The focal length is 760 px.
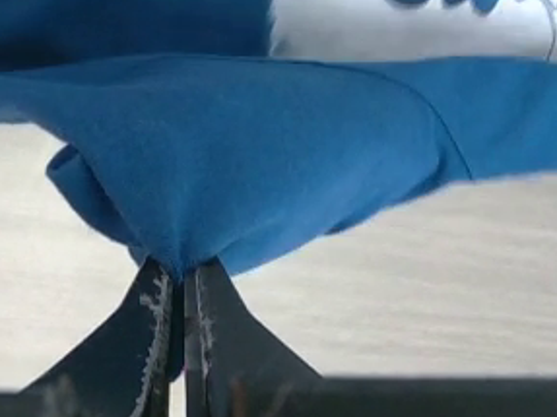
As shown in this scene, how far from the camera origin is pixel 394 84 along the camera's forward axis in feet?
0.974

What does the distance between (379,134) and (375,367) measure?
175 millimetres

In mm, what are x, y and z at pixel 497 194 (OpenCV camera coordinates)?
(108, -7, 391)

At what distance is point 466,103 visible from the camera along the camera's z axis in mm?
317

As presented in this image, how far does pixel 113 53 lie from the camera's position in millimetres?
290

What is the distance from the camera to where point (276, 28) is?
32.0cm

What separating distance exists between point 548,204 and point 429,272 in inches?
2.83

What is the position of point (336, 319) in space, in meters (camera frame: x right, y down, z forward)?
(0.028, 0.054, 0.382)

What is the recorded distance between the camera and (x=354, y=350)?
39.2 cm

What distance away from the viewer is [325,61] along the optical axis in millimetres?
332

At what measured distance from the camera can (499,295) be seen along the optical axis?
41.4 cm

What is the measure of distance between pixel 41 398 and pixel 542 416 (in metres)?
0.022

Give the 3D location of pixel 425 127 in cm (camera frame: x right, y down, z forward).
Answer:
(5.7, -3.2, 30.1)

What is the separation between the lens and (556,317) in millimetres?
433

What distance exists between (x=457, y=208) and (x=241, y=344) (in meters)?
0.304

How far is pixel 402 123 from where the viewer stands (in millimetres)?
283

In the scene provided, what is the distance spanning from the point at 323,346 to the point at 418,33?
157 millimetres

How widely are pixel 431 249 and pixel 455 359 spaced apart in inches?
2.72
